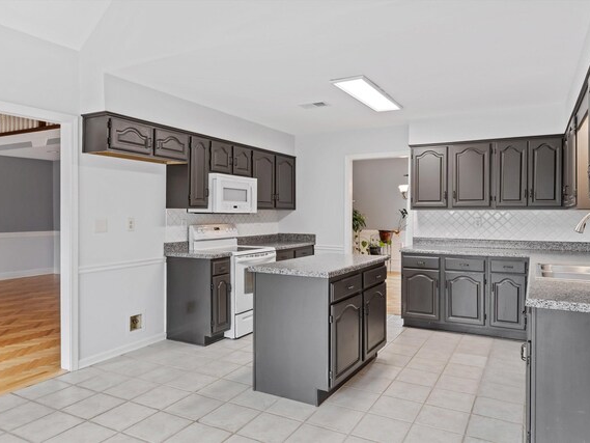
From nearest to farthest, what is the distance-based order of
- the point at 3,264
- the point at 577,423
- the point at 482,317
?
1. the point at 577,423
2. the point at 482,317
3. the point at 3,264

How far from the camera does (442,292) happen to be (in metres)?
4.73

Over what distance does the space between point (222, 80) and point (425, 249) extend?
107 inches

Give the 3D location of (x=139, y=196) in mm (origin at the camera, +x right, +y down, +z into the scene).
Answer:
(-1471, -235, 4230)

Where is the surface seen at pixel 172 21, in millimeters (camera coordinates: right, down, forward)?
(-823, -1348, 3006)

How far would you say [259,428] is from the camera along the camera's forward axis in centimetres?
264

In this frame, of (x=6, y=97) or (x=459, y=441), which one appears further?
(x=6, y=97)

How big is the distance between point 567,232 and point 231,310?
12.0 ft

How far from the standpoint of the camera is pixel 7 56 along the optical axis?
10.3ft

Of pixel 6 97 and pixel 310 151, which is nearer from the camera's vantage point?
pixel 6 97

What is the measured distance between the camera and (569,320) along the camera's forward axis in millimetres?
1823

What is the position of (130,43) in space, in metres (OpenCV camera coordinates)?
(-1.22, -1.32, 3.30)

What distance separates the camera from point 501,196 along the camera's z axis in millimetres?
4757

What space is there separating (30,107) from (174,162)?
1328mm

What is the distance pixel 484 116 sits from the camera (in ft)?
16.0

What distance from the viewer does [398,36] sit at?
9.25 feet

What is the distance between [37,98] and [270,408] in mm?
2817

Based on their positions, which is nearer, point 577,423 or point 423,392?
point 577,423

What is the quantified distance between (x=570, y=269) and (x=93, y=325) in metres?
3.88

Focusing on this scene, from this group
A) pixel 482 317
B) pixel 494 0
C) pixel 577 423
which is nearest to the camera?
pixel 577 423

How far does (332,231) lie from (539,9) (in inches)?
156

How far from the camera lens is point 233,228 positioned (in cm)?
534

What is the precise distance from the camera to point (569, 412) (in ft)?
5.98
